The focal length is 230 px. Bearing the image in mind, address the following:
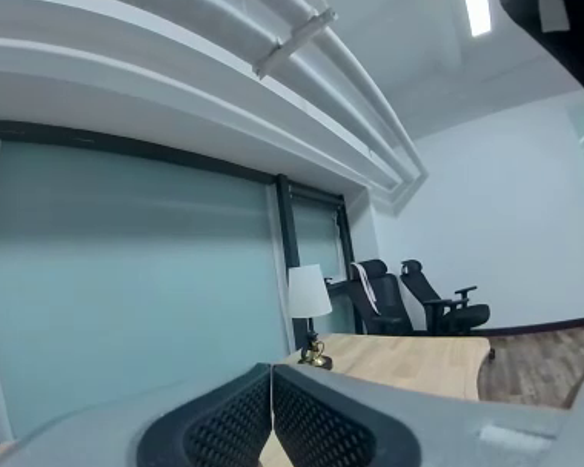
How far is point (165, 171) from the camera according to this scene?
3.478 ft

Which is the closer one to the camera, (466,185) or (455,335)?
(455,335)

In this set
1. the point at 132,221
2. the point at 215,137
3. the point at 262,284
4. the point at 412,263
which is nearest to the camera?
the point at 132,221

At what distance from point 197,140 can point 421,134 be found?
9.206ft

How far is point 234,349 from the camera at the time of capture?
1141 millimetres

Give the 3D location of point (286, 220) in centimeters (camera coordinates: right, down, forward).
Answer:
(-3.5, -8.9, 156.0)

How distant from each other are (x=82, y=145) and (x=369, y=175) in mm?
2311

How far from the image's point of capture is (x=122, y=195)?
0.87 meters

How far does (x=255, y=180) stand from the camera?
58.91 inches

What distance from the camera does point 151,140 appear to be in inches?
37.20

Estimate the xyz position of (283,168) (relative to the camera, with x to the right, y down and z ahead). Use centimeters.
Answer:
(-5.3, -43.6, 152.3)

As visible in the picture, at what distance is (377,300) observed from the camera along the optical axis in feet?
5.87

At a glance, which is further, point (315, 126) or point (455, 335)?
point (455, 335)

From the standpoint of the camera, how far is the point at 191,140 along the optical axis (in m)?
1.02

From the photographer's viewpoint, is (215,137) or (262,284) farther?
(262,284)

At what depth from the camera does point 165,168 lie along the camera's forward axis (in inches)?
41.77

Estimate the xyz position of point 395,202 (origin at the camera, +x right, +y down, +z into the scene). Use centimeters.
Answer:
(132.3, -41.3, 286.5)

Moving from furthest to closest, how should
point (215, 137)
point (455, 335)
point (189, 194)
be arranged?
1. point (455, 335)
2. point (189, 194)
3. point (215, 137)

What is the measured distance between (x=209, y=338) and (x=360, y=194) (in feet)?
6.00

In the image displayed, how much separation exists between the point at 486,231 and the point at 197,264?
9.298 ft

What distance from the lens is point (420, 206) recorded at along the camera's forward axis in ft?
8.79

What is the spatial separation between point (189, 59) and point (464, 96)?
3140 millimetres

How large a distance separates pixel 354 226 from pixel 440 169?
4.650ft
